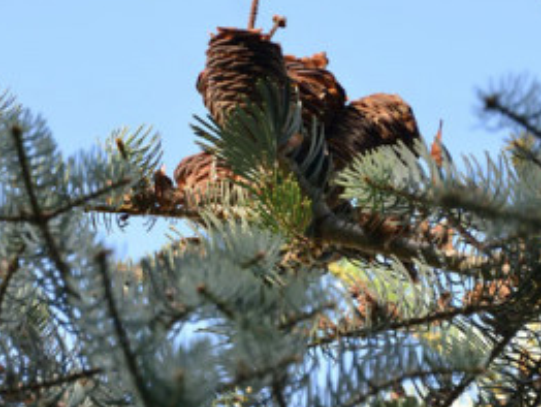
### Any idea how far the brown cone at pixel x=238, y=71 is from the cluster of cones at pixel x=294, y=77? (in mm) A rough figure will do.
70 mm.

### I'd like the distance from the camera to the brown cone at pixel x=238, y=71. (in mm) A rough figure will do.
1045 mm.

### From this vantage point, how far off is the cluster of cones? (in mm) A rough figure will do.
1108 mm.

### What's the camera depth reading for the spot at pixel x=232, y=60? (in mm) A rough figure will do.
1048 mm.

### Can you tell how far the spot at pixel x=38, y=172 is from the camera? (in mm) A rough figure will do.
817 mm.

